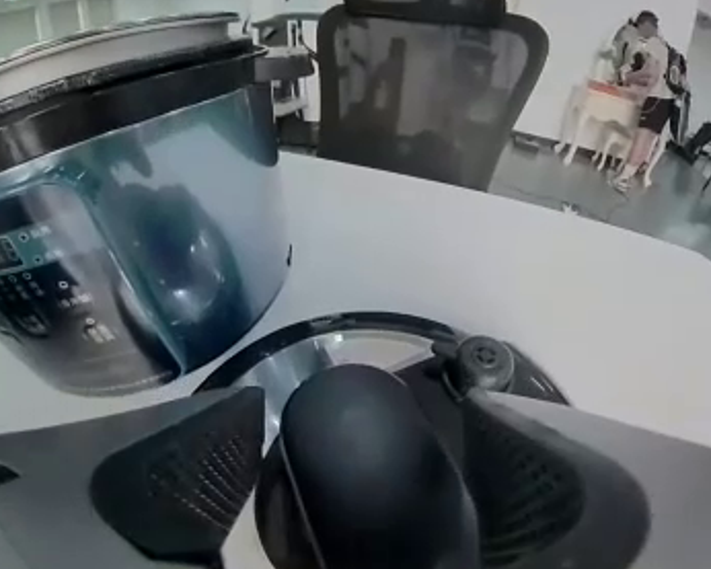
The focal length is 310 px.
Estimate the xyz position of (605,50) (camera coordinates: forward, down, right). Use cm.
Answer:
(194.6, -215.1, 240.0)

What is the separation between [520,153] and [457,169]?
267.5cm

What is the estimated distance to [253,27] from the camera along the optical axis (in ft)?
6.120

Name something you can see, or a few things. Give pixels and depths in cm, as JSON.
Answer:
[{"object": "lid", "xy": [292, 362], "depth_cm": 17.7}]

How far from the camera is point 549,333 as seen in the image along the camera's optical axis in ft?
0.786

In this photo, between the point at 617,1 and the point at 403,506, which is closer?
the point at 403,506

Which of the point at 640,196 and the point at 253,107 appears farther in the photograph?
the point at 640,196

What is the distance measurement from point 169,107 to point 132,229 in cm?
5.2

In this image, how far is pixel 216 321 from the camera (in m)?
0.176

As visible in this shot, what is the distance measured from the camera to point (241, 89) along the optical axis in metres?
0.126

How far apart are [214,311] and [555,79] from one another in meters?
3.567

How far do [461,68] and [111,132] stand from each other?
0.651 metres

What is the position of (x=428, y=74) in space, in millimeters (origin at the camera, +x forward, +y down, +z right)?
(556, -439, 154)

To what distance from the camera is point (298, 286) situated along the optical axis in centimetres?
27.5

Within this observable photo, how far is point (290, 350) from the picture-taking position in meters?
0.181

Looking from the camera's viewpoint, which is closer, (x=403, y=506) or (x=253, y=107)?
(x=403, y=506)

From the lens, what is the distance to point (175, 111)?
103 millimetres

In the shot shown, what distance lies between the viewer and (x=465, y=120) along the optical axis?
1.863ft
